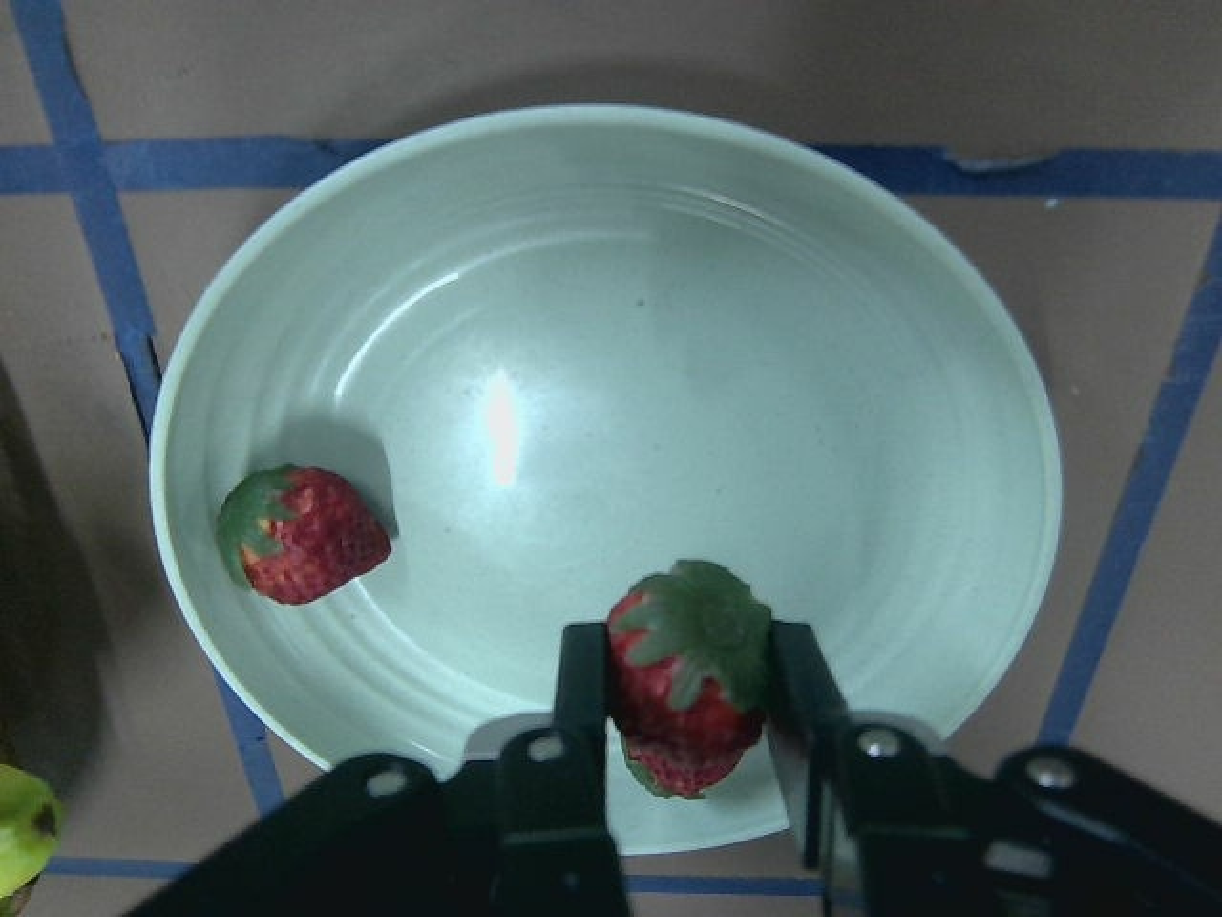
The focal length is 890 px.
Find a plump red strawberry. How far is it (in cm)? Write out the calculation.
Pixel: (298, 533)
Edge pixels: (229, 566), (358, 496)
Size in pixels = √((358 - 229)² + (566 - 496)²) = 147 px
Real size ≈ 3.1 cm
Depth = focal length · real size / size in pixels = 890 · 3.1 / 147 = 18.8 cm
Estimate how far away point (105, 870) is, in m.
0.304
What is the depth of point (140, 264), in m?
0.191
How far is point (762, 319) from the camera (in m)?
0.189
